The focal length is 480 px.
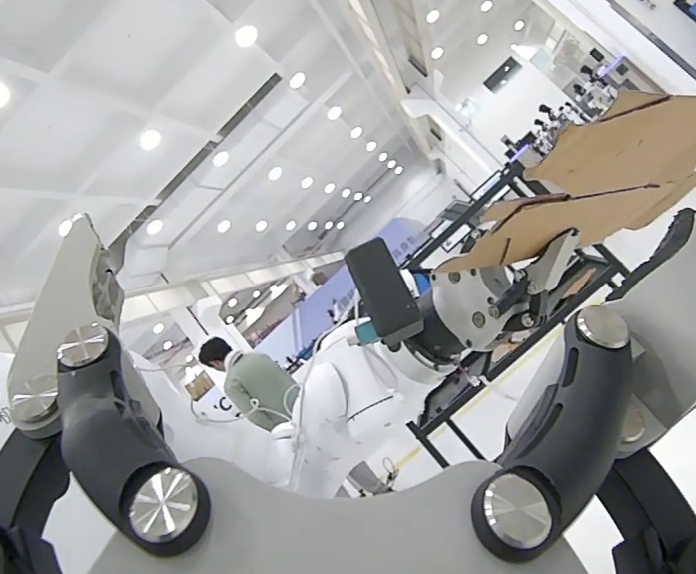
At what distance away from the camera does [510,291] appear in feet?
1.171

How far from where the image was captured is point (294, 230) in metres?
7.118

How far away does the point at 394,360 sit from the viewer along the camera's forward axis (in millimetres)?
416

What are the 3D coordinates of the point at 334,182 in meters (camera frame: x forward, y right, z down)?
(6.916, -0.286, -1.457)

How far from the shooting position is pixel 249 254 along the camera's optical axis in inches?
278.49

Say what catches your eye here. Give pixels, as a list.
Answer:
- carton (619, 167)

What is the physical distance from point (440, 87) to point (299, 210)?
2.681 meters

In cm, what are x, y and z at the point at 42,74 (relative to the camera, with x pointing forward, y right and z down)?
(357.1, -242.9, -162.0)

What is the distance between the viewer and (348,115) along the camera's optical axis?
648.6cm

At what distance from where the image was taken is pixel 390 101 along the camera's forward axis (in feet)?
21.136

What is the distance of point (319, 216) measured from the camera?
7041mm

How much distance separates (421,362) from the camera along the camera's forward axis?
40.3 centimetres
